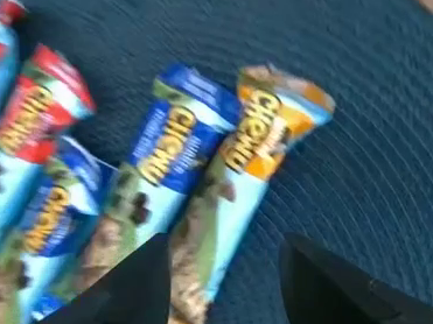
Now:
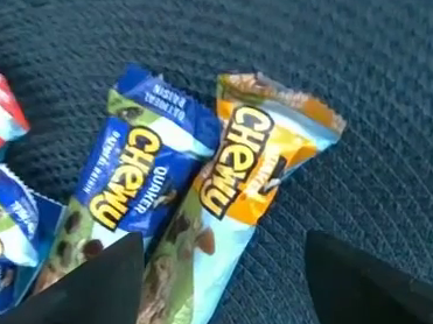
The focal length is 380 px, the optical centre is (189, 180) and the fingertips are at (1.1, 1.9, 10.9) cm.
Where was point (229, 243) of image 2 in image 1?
[246, 194]
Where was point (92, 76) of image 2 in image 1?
[142, 70]
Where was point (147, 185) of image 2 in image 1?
[184, 151]
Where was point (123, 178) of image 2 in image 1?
[165, 146]
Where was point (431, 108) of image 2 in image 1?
[406, 97]
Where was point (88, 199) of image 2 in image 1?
[137, 162]
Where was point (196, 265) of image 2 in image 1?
[221, 212]
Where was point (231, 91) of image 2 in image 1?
[249, 80]
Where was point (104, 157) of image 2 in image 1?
[151, 130]
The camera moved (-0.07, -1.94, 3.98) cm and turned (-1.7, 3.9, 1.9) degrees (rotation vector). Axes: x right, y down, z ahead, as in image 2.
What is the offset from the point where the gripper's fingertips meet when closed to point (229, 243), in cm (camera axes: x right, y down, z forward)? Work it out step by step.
Same point in image 1: (246, 194)
Lens distortion: small
Corrected for the turn = (246, 194) rotated by (1.7, -3.9, -1.9) degrees = (220, 181)
Shift in y = 181 - 243 = -62 px
Pixels from centre = 181 - 180 = 1 px
Depth = (focal length × move down - pixels from centre × move ahead) / shift = (380 × (-1.94) - 1 × 3.98) / (-62) = (-737.2 - 3.98) / (-62) = -741.18 / (-62) = 12.0 cm
Right of the camera = (x - centre x) × depth / focal length = (229 - 189) × 12.0 / 380 = 1.3 cm
Down from the camera = (y - centre y) × depth / focal length = (243 - 180) × 12.0 / 380 = 2.0 cm
From the fingertips = (right, down, depth) - fingertips = (1.3, 2.0, 12.0) - (1.1, 1.9, 10.9) = (0.2, 0.1, 1.1) cm
Would closing now pinch that exact spot? maybe
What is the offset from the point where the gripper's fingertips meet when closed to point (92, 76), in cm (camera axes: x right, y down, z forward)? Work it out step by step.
Same point in image 1: (142, 70)
Lens distortion: small
Corrected for the turn = (142, 70) rotated by (1.7, -3.9, -1.9) degrees = (111, 58)
Shift in x = 111 - 92 = 19 px
Pixels from centre = 111 - 189 = -78 px
Depth = (focal length × move right - pixels from centre × move ahead) / shift = (380 × (-0.07) - (-78) × 3.98) / 19 = (-26.6 - (-310.44)) / 19 = 283.84 / 19 = 14.9 cm
Right of the camera = (x - centre x) × depth / focal length = (92 - 189) × 14.9 / 380 = -3.8 cm
Down from the camera = (y - centre y) × depth / focal length = (76 - 180) × 14.9 / 380 = -4.1 cm
From the fingertips = (right, down, depth) - fingertips = (-3.8, -4.1, 14.9) - (1.1, 1.9, 10.9) = (-4.9, -6.0, 4.0) cm
Would closing now pinch that exact spot? no
